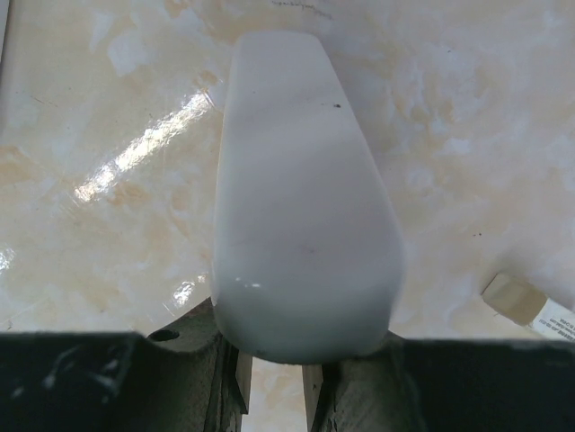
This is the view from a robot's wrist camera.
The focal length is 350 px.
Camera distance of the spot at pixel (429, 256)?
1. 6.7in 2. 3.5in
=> 1. 6.7in
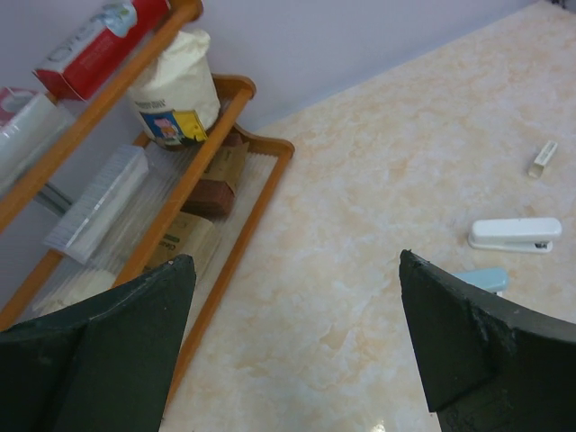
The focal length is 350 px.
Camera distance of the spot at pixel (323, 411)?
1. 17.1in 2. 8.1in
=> 1. 17.1in
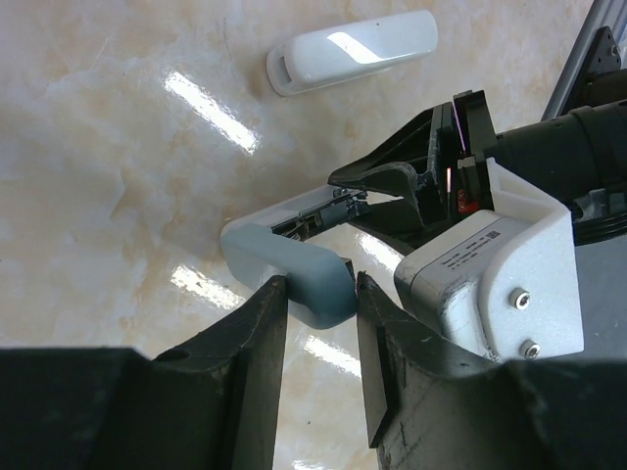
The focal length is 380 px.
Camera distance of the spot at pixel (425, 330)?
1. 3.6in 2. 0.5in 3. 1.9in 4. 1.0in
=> 1. 3.6in
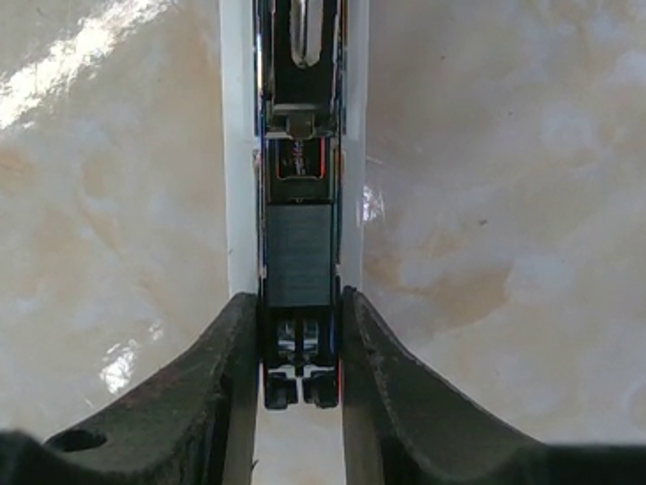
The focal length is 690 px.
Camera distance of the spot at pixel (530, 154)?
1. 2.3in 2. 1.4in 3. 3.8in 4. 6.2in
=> 4. 6.2in
